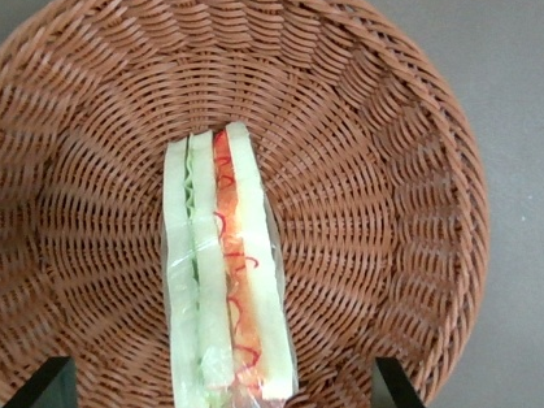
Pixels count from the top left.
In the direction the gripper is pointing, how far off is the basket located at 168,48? 14.8 cm
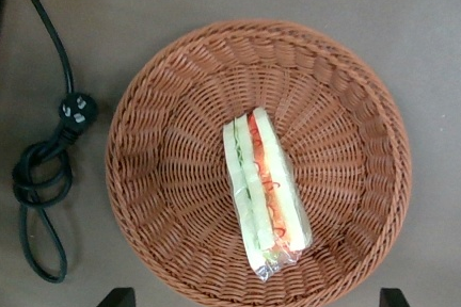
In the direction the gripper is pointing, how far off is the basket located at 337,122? 26.7 cm
